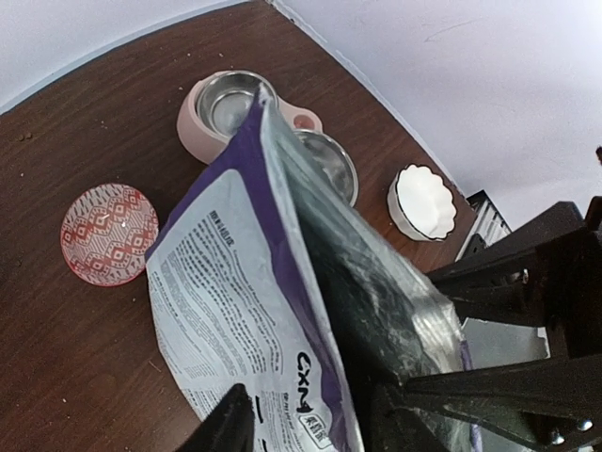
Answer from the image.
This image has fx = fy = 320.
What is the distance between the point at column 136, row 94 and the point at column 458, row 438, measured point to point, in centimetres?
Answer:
around 54.9 cm
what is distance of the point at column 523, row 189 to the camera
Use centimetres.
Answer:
around 57.4 cm
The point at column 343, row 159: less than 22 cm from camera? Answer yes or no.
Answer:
no
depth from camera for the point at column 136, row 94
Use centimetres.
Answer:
around 41.4 cm
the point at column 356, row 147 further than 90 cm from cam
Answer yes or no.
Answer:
no
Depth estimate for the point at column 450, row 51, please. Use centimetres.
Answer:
around 49.6 cm
